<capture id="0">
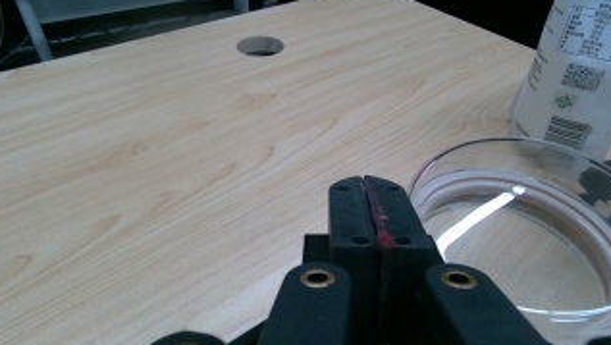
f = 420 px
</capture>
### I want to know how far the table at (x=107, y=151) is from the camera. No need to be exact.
12 in

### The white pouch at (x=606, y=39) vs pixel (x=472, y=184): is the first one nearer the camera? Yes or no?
no

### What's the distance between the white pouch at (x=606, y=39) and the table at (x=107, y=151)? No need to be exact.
13 in

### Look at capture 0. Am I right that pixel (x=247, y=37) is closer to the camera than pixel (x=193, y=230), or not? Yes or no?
no

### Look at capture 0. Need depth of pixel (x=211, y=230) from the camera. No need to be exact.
10 in

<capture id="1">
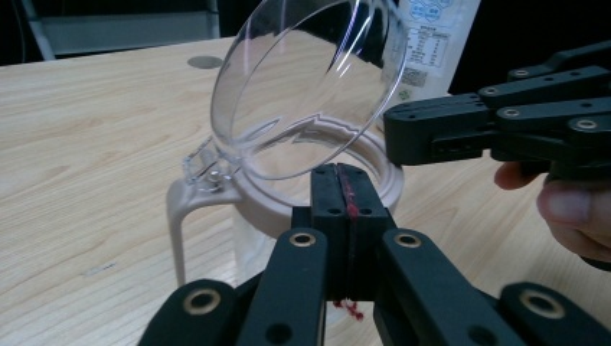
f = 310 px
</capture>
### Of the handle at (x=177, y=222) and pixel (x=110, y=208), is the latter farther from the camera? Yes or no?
yes

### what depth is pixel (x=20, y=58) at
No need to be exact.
52 in

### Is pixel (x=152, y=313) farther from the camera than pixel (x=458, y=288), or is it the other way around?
pixel (x=152, y=313)

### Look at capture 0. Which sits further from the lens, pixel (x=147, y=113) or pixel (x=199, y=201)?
pixel (x=147, y=113)

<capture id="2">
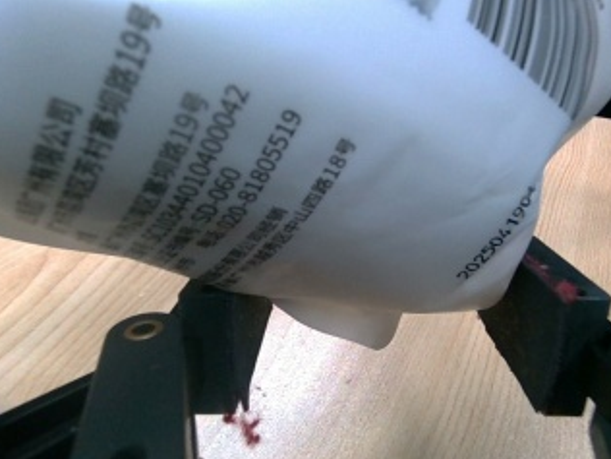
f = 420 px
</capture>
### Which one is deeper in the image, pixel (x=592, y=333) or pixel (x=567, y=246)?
pixel (x=567, y=246)

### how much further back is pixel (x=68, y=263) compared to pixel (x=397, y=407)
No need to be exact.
3 in

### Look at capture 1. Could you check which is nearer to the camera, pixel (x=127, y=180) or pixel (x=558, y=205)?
pixel (x=558, y=205)

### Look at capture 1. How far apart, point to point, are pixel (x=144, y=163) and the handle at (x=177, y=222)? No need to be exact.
6 in

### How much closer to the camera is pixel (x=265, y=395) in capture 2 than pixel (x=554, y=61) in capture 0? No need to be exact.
5 in

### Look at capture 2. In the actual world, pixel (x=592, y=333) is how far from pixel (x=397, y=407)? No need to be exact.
3 in

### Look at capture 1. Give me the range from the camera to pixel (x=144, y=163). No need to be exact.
10 in

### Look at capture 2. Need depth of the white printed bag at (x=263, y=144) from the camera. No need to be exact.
2 in

